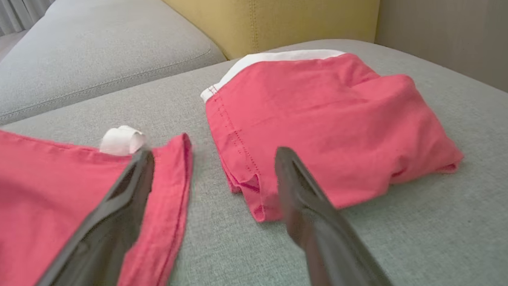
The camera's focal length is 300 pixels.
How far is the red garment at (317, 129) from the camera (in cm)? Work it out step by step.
Actual span ≈ 15.6 cm
Endpoints: (222, 161), (420, 95)
Apparent span = sqrt((420 - 222)^2 + (161 - 95)^2) = 209 px
Depth = focal length * actual span / apparent span = 300 * 15.6 / 209 = 22.4 cm
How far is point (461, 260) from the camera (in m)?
0.15
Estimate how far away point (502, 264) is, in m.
0.15
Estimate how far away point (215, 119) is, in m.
0.25
